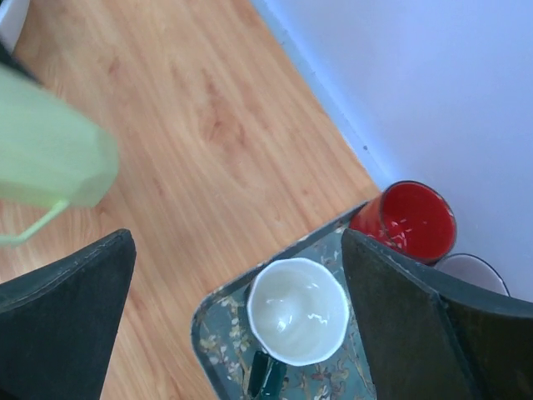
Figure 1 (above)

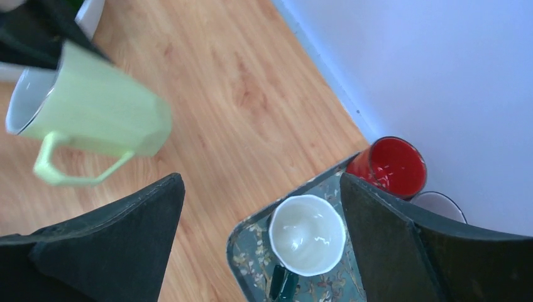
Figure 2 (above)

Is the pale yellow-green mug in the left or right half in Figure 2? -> left
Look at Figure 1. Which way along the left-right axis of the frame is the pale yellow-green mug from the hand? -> left
